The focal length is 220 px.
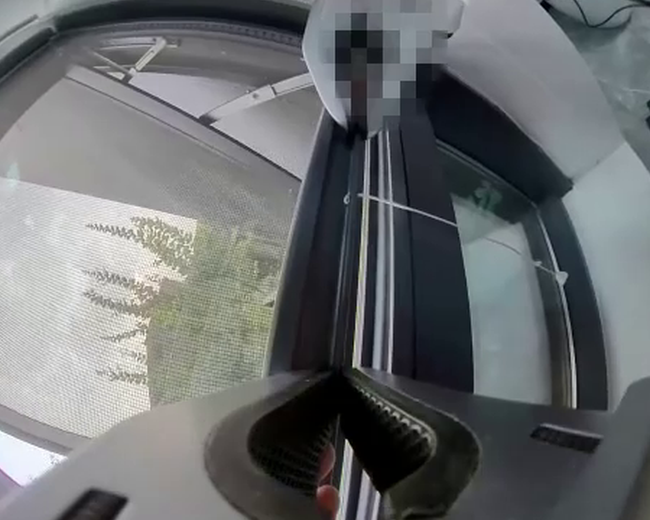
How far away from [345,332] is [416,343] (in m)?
0.048

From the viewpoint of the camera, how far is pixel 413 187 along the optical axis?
0.606 feet

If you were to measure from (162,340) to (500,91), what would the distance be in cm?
80.5

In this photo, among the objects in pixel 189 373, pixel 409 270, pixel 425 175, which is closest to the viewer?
pixel 409 270

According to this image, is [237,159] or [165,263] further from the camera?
[237,159]

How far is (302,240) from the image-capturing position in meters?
0.134

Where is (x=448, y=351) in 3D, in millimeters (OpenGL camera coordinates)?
(87, -66, -135)

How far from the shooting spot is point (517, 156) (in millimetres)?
401

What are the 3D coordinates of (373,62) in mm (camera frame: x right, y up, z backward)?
(36, 157, -136)

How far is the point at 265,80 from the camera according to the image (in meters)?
0.358

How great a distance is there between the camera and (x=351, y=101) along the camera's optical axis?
153mm

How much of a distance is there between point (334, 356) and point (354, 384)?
2.5 cm

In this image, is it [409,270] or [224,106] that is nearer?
[409,270]

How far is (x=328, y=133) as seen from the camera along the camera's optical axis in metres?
0.165

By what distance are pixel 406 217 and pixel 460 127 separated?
0.413 meters

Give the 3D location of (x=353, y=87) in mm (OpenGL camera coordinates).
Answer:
(20, 139, -148)

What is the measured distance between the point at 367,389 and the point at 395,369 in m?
0.040

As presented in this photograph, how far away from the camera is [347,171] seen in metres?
0.156

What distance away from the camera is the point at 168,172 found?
41.0 cm

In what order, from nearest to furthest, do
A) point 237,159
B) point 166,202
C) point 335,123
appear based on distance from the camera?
1. point 335,123
2. point 166,202
3. point 237,159

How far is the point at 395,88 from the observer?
5.68 inches

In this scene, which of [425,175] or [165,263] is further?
[165,263]

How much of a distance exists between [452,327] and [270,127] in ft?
1.761
